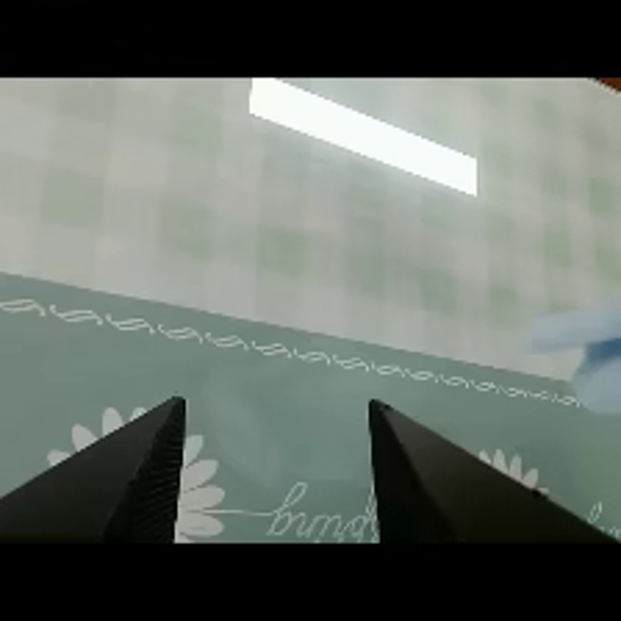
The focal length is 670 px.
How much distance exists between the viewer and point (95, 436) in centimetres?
40.3

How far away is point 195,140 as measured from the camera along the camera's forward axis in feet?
1.611

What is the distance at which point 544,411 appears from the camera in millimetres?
604

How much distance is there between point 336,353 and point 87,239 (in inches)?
7.83

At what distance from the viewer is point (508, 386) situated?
1.931 ft

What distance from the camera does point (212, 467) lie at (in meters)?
0.435

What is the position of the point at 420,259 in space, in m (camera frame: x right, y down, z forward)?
(0.112, -0.053, 0.573)

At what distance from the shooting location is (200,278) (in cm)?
46.6

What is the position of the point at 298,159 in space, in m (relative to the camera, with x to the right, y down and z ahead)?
(0.007, -0.130, 0.534)

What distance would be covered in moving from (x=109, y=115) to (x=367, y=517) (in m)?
0.339

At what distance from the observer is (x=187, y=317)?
1.488 feet

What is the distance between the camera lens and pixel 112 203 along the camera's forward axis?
1.465ft

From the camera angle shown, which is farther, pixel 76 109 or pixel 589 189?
pixel 589 189

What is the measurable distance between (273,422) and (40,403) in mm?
156

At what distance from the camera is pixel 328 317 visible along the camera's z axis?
0.512 m

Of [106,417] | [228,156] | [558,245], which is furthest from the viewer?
[558,245]

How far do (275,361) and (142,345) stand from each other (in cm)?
9.8

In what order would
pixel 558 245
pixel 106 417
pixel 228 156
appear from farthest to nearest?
pixel 558 245 → pixel 228 156 → pixel 106 417

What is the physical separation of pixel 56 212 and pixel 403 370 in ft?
0.936

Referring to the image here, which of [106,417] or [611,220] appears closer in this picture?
[106,417]

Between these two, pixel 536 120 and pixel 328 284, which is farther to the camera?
pixel 536 120

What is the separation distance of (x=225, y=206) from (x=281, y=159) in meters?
0.069

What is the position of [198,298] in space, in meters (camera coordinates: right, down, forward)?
(-0.063, -0.016, 0.461)
